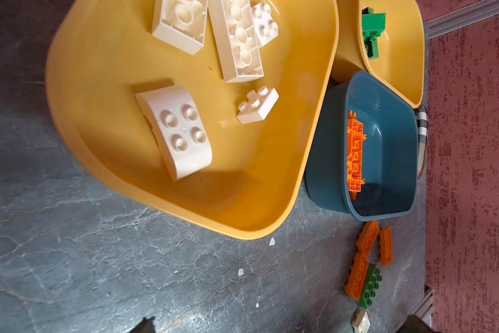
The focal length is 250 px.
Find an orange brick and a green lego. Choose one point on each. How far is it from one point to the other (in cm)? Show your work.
Orange brick: at (384, 235), depth ≈ 47.2 cm
Green lego: at (372, 278), depth ≈ 42.1 cm
Gap in the image plane ≈ 7.3 cm
Depth gap = 47.2 - 42.1 = 5.1 cm
Total distance = √(gap in the image plane² + depth gap²) = √(7.3² + 5.1²) = 8.9 cm
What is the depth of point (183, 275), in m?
0.208
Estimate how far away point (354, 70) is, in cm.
31.6
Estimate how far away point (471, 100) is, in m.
0.691
